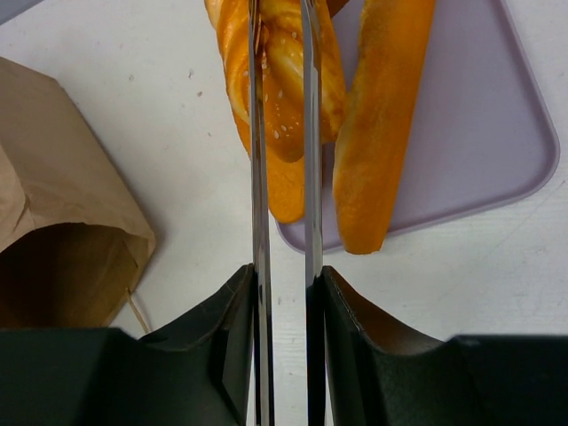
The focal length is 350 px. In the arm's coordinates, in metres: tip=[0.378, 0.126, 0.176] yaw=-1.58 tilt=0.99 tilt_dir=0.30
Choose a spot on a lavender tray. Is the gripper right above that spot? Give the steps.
Lavender tray: pixel (479, 115)
Where the gripper would land: (362, 249)
Error right in the picture ≈ 0.085 m
Error up in the picture ≈ 0.102 m
Picture right, in the arm's axes = (cos(yaw), sin(yaw)) = (cos(-1.58), sin(-1.58)) = (-0.009, -1.000)
Picture up, in the arm's axes = (-sin(yaw), cos(yaw)) = (1.000, -0.009)
Move = error right · picture right + error up · picture up = 0.085 · (-0.009, -1.000) + 0.102 · (1.000, -0.009) = (0.101, -0.086) m
Target = tip + move = (0.378, 0.126) + (0.101, -0.086) = (0.479, 0.040) m
Distance to move = √(0.101² + (-0.086)²) = 0.133 m
Lined up (within 0.02 m)? 0.133 ≥ 0.02, so no
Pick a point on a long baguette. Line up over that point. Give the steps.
Long baguette: pixel (382, 133)
Where the gripper would land: (362, 249)
Error right in the picture ≈ 0.021 m
Error up in the picture ≈ 0.079 m
Picture right, in the arm's axes = (cos(yaw), sin(yaw)) = (cos(-1.58), sin(-1.58)) = (-0.009, -1.000)
Picture up, in the arm's axes = (-sin(yaw), cos(yaw)) = (1.000, -0.009)
Move = error right · picture right + error up · picture up = 0.021 · (-0.009, -1.000) + 0.079 · (1.000, -0.009) = (0.079, -0.022) m
Target = tip + move = (0.378, 0.126) + (0.079, -0.022) = (0.457, 0.104) m
Distance to move = √(0.079² + (-0.022)²) = 0.082 m
Lined up before moving (within 0.02 m)? 0.082 ≥ 0.02, so no
